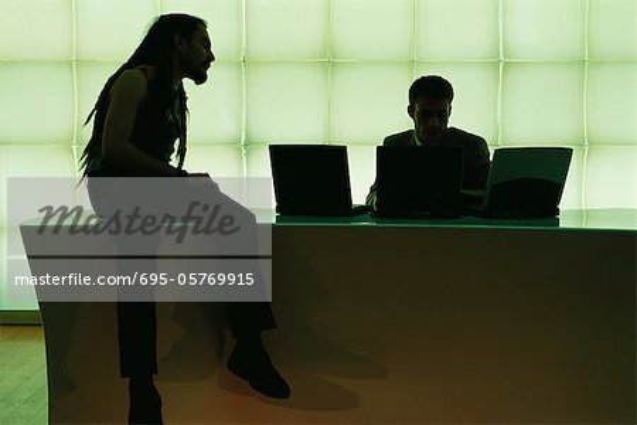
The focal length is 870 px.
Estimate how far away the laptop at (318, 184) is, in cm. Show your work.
Edges: (275, 206), (367, 206)
Physical size ≈ 29.1 cm
Size in the image = 367 − 275 = 92 px
Distance = focal length × physical size ÷ size in the image = 870 × 29.1 ÷ 92 = 275.2 cm
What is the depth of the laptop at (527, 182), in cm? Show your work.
Edges: (468, 213), (559, 213)
Physical size ≈ 28.4 cm
Size in the image = 559 − 468 = 91 px
Distance = focal length × physical size ÷ size in the image = 870 × 28.4 ÷ 91 = 271.5 cm
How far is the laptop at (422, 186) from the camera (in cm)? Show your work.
Edges: (374, 182), (461, 182)
Physical size ≈ 26.8 cm
Size in the image = 461 − 374 = 87 px
Distance = focal length × physical size ÷ size in the image = 870 × 26.8 ÷ 87 = 268.0 cm
